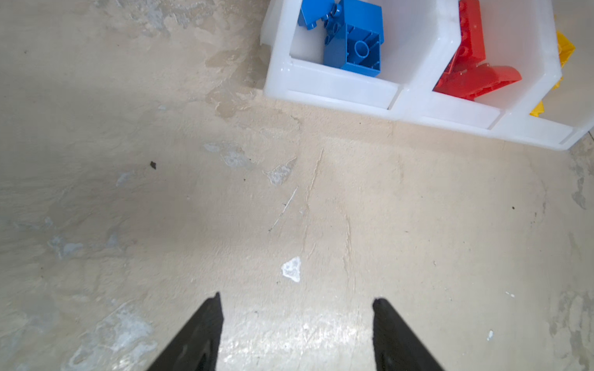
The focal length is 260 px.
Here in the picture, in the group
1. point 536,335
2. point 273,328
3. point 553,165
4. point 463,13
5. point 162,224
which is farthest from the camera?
point 553,165

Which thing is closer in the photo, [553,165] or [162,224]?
[162,224]

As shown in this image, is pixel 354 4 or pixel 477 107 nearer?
pixel 354 4

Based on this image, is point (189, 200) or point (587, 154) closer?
point (189, 200)

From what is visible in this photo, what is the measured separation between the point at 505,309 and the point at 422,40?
0.274 m

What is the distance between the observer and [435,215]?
0.859 feet

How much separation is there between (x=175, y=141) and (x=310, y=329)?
0.165 metres

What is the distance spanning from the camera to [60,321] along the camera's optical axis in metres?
0.158

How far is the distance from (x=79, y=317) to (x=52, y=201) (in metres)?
0.067

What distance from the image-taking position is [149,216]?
17.7 cm

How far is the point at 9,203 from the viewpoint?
15.3 cm

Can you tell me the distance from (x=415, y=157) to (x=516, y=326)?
20.2 cm

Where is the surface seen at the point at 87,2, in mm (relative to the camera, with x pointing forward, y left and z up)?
(173, 145, 118)

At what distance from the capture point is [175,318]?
178mm

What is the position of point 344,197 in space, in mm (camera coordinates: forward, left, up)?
(228, -41, -9)

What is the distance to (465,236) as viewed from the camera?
274 millimetres

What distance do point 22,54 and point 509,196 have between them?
45.0 cm

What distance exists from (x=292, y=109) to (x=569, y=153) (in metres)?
0.401

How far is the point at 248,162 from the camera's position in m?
0.202

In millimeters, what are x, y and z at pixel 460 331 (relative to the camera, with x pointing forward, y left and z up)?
(259, -157, -130)

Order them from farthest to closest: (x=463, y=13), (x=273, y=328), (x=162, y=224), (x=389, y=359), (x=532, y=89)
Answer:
(x=463, y=13)
(x=532, y=89)
(x=273, y=328)
(x=162, y=224)
(x=389, y=359)

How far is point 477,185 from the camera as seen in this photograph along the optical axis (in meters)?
0.287

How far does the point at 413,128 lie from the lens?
10.33 inches
